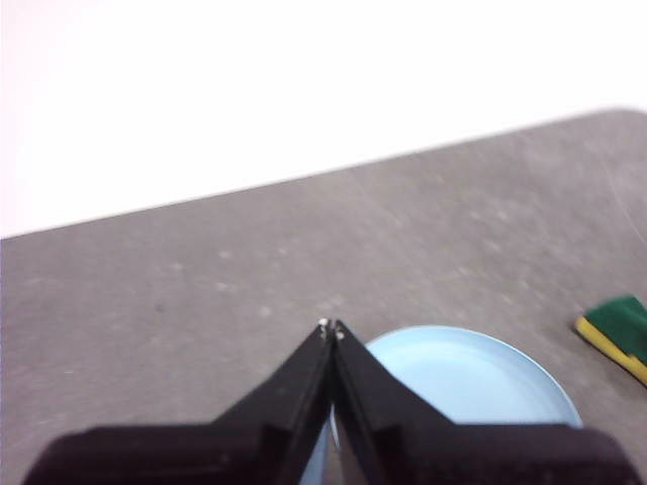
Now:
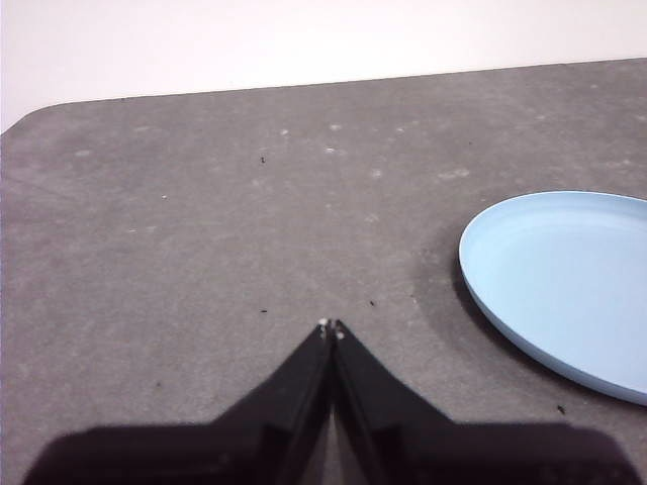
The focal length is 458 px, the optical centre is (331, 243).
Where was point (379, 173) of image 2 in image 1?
[268, 310]
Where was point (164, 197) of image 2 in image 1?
[68, 374]
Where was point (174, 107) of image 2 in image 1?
[63, 245]
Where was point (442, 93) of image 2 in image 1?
[317, 199]
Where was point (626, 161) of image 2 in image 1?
[463, 269]
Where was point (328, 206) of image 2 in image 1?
[225, 360]
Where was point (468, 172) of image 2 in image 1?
[342, 299]
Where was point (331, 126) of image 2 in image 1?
[221, 254]
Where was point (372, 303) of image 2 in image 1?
hidden
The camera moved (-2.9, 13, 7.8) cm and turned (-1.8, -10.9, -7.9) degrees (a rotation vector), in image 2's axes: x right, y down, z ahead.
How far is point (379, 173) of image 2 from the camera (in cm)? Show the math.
In image 1: (268, 310)
Lens distortion: small
Without the rotation = (268, 310) rotated by (1.8, 10.9, 7.9) degrees = (348, 292)
Parallax in y = 292 - 173 = 119 px
Pixels from centre = 292 - 243 = 49 px
Depth = (focal length · move down - pixels from centre · move ahead) / parallax = (458 · 13 - 49 · 7.8) / 119 = (5954 - 382.2) / 119 = 5571.8 / 119 = 46.8 cm
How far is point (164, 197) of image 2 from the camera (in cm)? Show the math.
In image 1: (68, 374)
Lens distortion: small
Without the rotation = (68, 374) rotated by (1.8, 10.9, 7.9) degrees = (162, 320)
Parallax in y = 320 - 197 = 123 px
Pixels from centre = 320 - 243 = 77 px
Depth = (focal length · move down - pixels from centre · move ahead) / parallax = (458 · 13 - 77 · 7.8) / 123 = (5954 - 600.6) / 123 = 5353.4 / 123 = 43.5 cm
